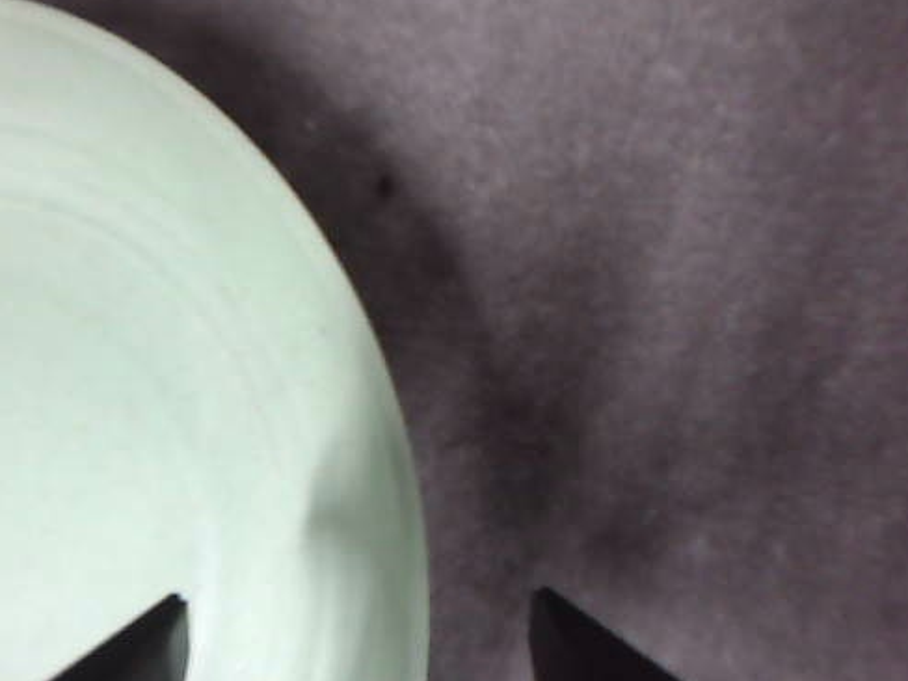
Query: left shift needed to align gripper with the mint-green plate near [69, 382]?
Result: yes
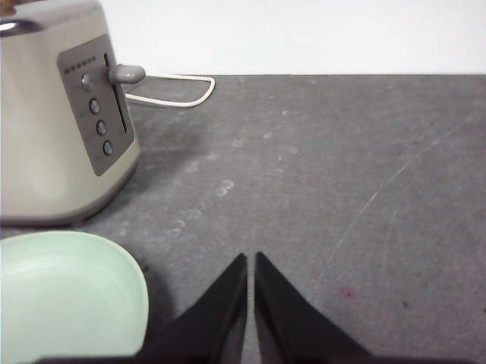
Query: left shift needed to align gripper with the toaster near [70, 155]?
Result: yes
